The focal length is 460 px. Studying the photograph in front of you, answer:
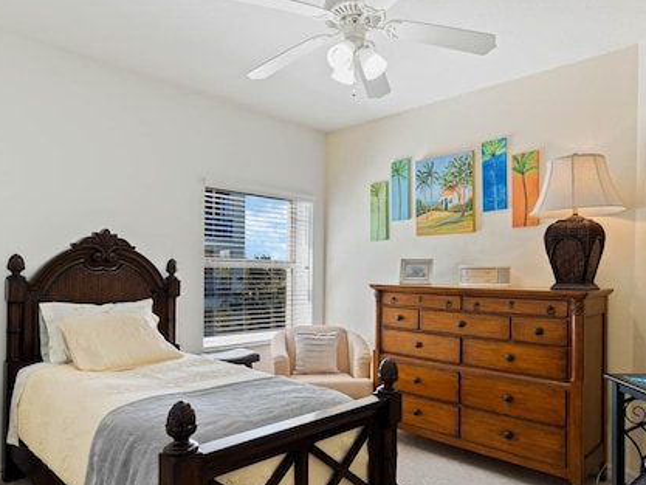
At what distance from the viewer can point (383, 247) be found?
4.31 meters

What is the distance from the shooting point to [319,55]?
10.5 ft

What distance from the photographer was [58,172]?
3.38m

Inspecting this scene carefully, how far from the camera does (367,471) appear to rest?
2.05 metres

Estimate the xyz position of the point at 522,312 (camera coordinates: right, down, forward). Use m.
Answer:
(1.23, 0.43, 2.71)

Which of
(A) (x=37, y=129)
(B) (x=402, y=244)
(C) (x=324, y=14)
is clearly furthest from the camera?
(B) (x=402, y=244)

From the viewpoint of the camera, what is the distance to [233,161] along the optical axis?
425 cm

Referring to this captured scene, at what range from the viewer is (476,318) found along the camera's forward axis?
2.95 m

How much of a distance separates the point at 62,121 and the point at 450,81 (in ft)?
8.94

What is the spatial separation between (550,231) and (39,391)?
305 cm

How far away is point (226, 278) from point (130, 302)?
2.97ft

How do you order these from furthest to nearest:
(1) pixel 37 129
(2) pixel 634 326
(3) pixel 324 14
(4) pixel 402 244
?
(4) pixel 402 244, (1) pixel 37 129, (2) pixel 634 326, (3) pixel 324 14

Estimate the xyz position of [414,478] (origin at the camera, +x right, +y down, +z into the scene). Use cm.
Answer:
(59, 150, 282)

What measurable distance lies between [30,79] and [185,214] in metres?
1.29

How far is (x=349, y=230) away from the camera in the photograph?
4.65m

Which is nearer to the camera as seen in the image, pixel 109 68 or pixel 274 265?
pixel 109 68

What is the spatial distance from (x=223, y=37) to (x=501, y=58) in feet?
5.88

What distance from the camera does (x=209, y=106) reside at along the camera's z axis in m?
4.12

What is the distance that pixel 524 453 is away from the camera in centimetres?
262

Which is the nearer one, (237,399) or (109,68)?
(237,399)

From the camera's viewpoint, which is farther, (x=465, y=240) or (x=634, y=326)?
(x=465, y=240)

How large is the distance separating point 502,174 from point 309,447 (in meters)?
2.52

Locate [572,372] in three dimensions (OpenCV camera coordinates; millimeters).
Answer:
(1430, 745, 2472)
